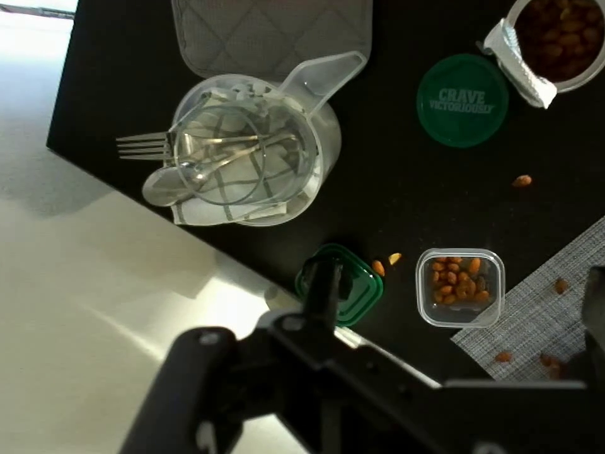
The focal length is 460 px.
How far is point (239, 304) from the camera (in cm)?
51.3
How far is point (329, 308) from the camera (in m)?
0.13
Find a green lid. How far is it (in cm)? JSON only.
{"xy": [461, 101], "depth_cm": 44.8}
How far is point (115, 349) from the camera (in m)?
0.40
